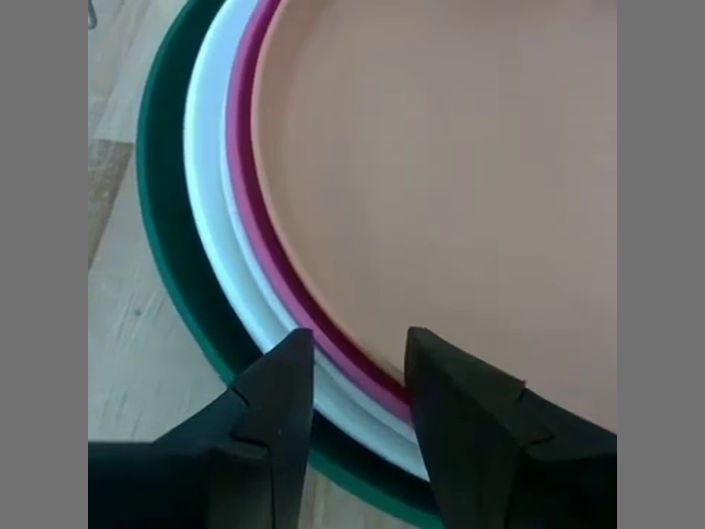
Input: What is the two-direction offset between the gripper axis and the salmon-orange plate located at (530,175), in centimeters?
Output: Right: 5.3 cm, up: 3.4 cm
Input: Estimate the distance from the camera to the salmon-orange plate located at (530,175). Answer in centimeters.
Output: 13.9 cm
